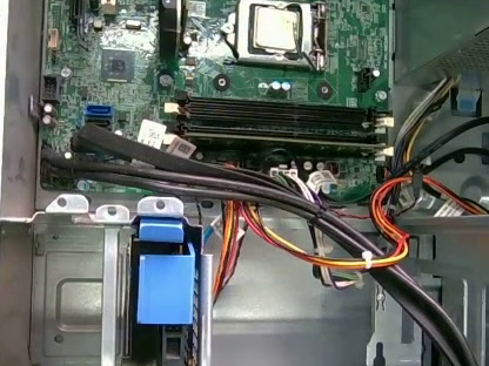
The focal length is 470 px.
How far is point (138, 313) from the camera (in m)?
0.172
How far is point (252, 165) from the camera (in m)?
0.306
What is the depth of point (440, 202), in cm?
31.1
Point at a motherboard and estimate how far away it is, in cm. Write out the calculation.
Position in the image: (212, 45)
Opposite edges: (42, 64), (388, 64)
Span in the image = 388 - 42 = 346 px
True span: about 24.5 cm
Depth = focal length * true span / span in the image = 470 * 24.5 / 346 = 33.3 cm
